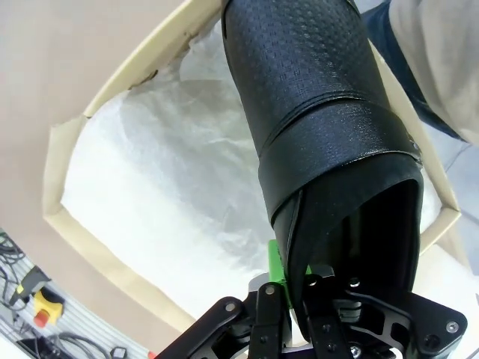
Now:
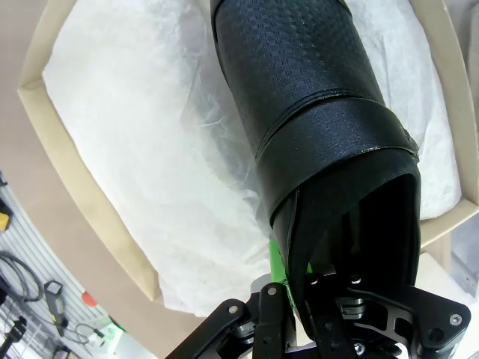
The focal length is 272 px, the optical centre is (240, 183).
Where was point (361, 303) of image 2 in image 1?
on the gripper
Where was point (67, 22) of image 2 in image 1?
[65, 166]
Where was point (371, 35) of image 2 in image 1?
hidden
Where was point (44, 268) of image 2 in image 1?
[106, 338]
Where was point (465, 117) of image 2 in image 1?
[425, 145]
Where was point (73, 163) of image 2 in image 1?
[111, 264]
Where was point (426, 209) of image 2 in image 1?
hidden
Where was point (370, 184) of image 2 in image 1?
on the gripper
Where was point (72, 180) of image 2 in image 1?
[115, 277]
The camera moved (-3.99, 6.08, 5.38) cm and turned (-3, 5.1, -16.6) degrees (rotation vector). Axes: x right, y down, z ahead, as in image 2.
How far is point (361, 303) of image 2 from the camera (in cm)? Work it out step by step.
In image 1: it moves with the camera, so can't triangulate
Depth ~ 9.2 cm
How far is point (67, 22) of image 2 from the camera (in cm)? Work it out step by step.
In image 1: (65, 166)
Lens distortion: too large to triangulate
Depth ~ 18.5 cm
